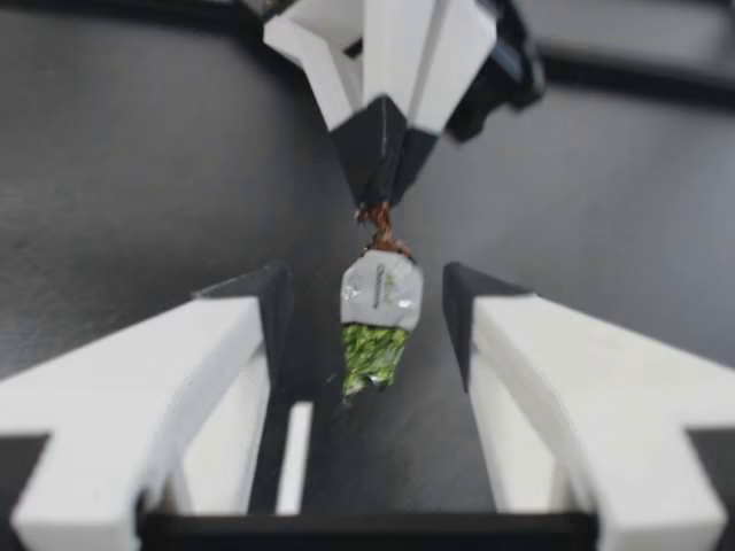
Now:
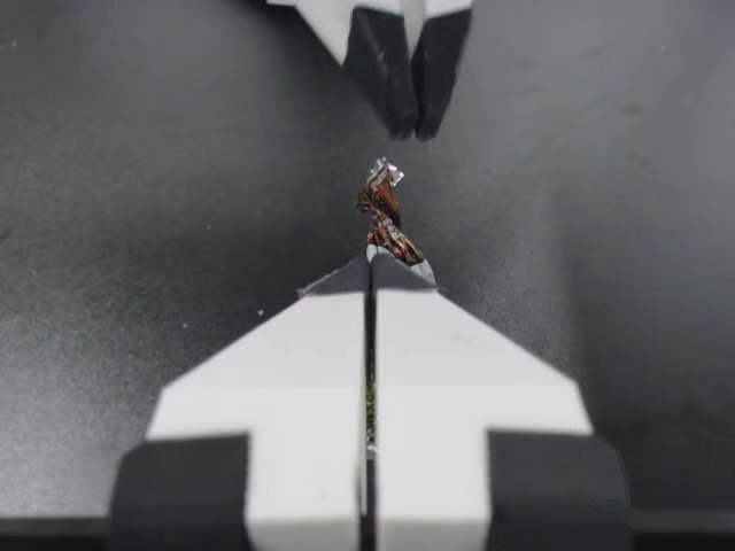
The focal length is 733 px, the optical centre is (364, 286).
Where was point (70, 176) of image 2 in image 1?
[85, 201]
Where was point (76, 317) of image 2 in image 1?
[77, 326]
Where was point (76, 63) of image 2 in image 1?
[101, 103]
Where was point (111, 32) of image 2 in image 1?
[136, 81]
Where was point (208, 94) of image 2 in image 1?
[217, 149]
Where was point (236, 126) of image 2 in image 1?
[238, 180]
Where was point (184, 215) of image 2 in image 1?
[184, 250]
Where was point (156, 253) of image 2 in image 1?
[156, 279]
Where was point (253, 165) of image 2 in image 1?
[250, 216]
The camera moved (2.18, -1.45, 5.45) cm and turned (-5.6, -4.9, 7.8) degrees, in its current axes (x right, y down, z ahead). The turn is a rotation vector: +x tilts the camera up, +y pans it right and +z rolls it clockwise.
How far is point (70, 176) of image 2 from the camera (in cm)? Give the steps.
Match in image 1: (85, 201)
Lens distortion: small
Without the rotation = (85, 201) rotated by (5.6, 4.9, -7.8) degrees = (138, 165)
Disparity in x = 138 − 70 = 68 px
Pixels from centre = 138 − 364 = -226 px
Depth = (focal length × move right − pixels from centre × move ahead) / disparity = (733 × 2.18 − (-226) × 5.45) / 68 = (1597.94 − (-1231.7)) / 68 = 2829.64 / 68 = 41.6 cm
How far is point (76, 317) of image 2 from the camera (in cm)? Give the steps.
Match in image 1: (77, 326)
Lens distortion: small
Without the rotation = (77, 326) rotated by (5.6, 4.9, -7.8) degrees = (151, 288)
Disparity in x = 151 − 76 = 75 px
Pixels from centre = 151 − 364 = -213 px
Depth = (focal length × move right − pixels from centre × move ahead) / disparity = (733 × 2.18 − (-213) × 5.45) / 75 = (1597.94 − (-1160.85)) / 75 = 2758.79 / 75 = 36.8 cm
